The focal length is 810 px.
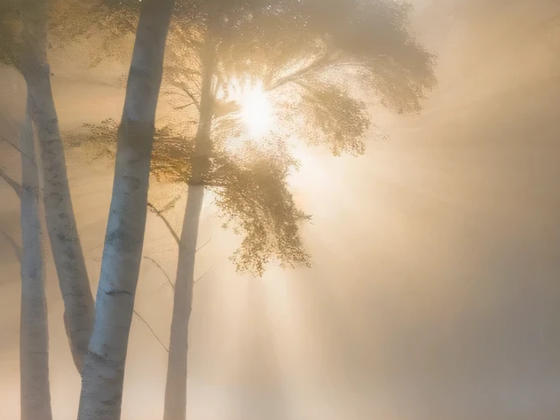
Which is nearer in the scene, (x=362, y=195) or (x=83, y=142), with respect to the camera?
(x=83, y=142)

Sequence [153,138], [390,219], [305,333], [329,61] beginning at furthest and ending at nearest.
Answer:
[305,333]
[390,219]
[329,61]
[153,138]

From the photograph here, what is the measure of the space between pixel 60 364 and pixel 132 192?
152 ft

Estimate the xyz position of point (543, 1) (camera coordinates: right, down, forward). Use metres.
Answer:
(6.73, -5.28, 20.62)

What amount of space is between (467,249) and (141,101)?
71.2 ft

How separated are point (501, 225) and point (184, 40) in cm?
1869

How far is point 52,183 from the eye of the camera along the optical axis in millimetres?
15099

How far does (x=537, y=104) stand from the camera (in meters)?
24.4

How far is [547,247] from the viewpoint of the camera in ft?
94.2

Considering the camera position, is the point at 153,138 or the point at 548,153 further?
the point at 548,153

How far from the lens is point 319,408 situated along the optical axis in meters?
47.4

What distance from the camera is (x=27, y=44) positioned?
12369 millimetres

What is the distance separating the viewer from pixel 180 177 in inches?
526

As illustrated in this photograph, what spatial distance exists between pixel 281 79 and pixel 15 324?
2931 centimetres

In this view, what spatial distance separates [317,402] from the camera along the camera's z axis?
4998cm

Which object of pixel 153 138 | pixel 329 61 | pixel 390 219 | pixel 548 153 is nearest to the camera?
pixel 153 138

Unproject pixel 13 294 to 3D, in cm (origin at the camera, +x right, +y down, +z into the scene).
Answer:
(-1225, 398, 3832)

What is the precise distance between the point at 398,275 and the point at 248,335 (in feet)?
63.4

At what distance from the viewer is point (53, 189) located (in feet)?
49.7

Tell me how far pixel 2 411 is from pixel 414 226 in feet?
83.2

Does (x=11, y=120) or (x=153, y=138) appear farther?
(x=11, y=120)

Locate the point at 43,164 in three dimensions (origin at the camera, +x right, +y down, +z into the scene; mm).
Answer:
(-4181, -774, 14910)

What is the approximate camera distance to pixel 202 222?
3473cm
